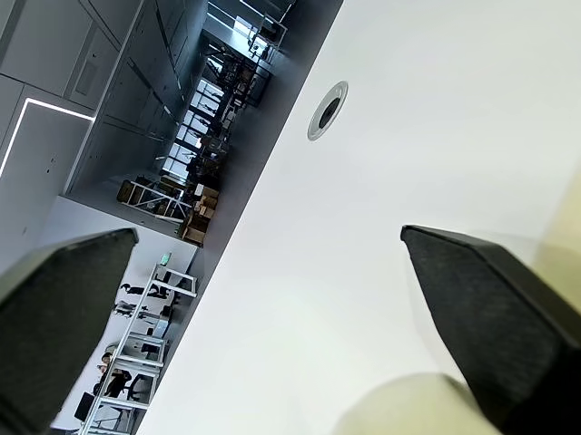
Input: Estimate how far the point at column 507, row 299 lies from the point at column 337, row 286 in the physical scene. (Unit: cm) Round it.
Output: ~12 cm
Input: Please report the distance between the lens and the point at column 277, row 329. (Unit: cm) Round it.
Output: About 22 cm.
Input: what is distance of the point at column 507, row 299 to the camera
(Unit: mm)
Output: It's 53 mm away.
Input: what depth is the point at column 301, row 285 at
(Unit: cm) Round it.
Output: Somewhere near 21 cm.
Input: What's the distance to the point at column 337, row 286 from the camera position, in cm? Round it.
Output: 17 cm from the camera.
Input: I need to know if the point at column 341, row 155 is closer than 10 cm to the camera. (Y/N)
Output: N
